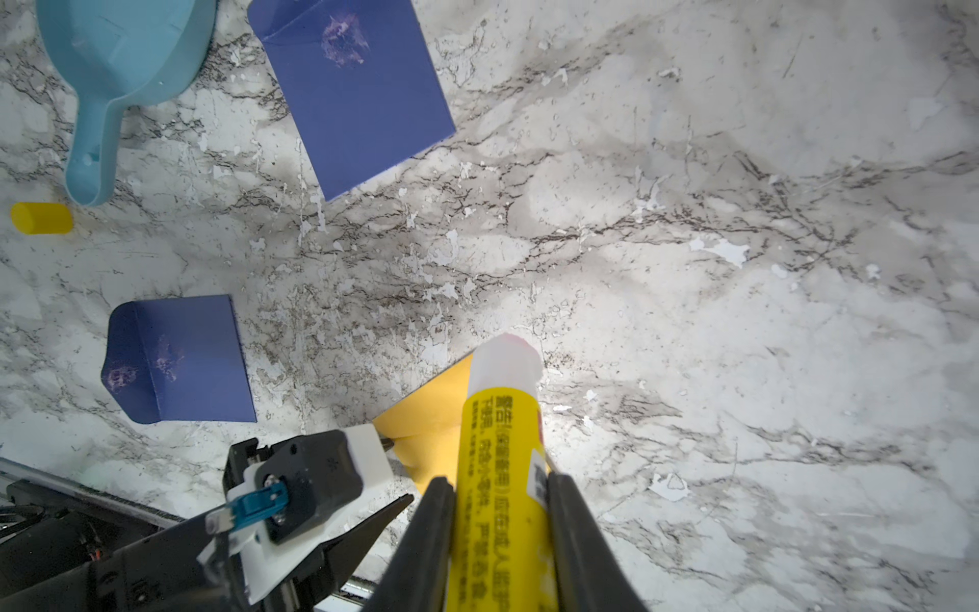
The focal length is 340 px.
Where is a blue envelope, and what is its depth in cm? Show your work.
Location: (348, 52)
Edges: (286, 102), (425, 42)
Size in the image = √((425 - 286)² + (102 - 42)²) = 151 px
Physical size ≈ 11.0 cm
Depth = focal length · physical size / size in the image = 340 · 11.0 / 151 = 24.8 cm
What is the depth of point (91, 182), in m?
0.26
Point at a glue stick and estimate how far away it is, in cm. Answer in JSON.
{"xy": [501, 570], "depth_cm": 6.2}
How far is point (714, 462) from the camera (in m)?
0.23
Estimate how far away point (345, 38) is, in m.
0.23
